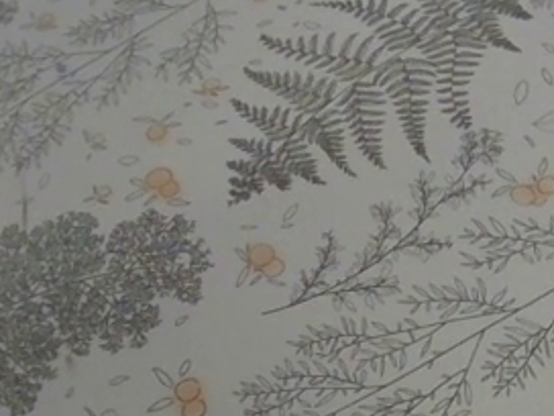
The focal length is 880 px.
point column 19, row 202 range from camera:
38.1 cm
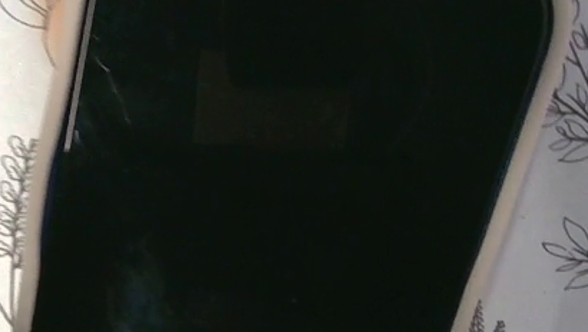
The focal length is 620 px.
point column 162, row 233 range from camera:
11.0 cm
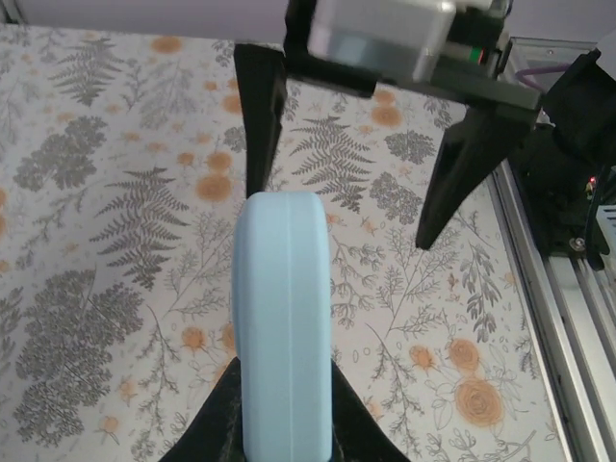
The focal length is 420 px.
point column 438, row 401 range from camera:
35.8 cm
